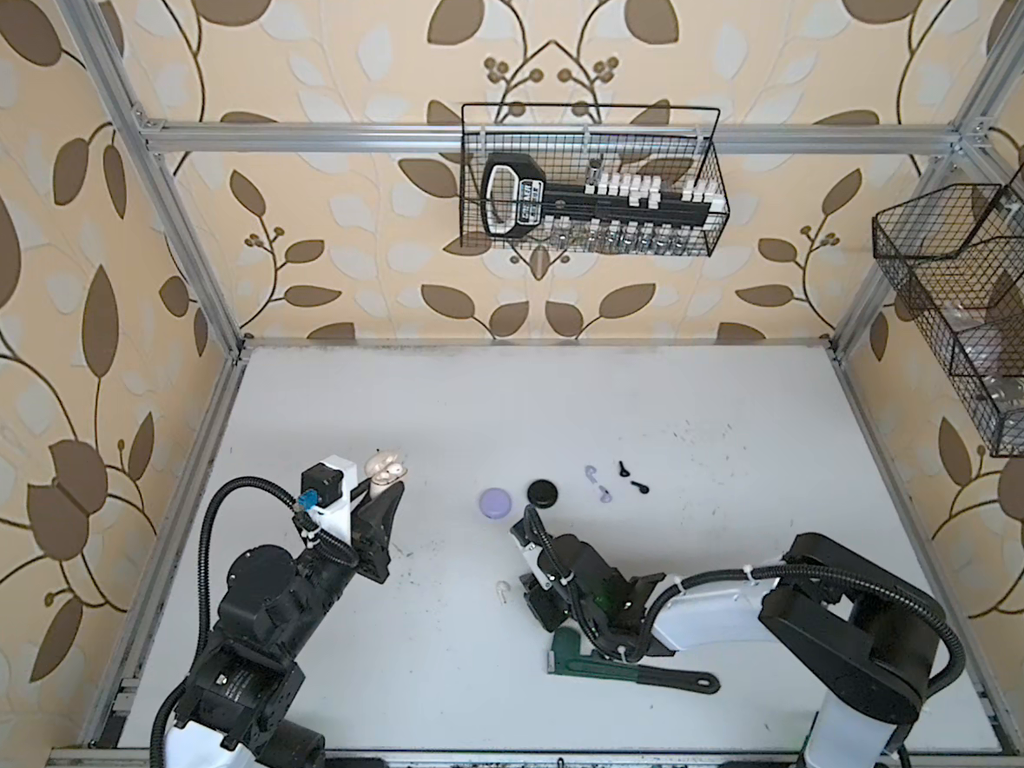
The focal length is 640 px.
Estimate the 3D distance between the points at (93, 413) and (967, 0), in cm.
125.8
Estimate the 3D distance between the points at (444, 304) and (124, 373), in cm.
53.5
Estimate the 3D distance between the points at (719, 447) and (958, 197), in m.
0.502
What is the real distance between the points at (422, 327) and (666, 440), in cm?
50.0
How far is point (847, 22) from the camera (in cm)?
82.8
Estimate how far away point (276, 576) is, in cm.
53.9
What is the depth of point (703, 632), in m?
0.594
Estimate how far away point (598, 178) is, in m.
0.820
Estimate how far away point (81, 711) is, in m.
0.840
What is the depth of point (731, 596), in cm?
55.8
